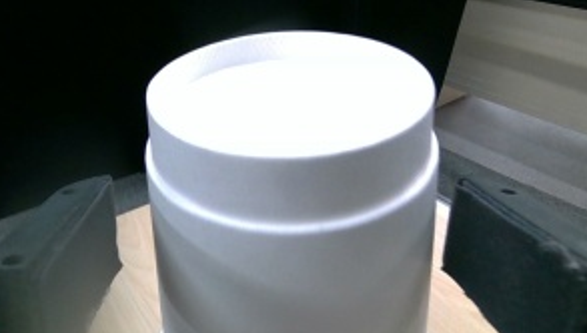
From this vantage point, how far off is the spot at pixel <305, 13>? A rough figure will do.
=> 124 centimeters.
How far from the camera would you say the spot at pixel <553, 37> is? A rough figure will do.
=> 155 centimeters.
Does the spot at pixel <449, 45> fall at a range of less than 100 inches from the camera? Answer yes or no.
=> Yes.
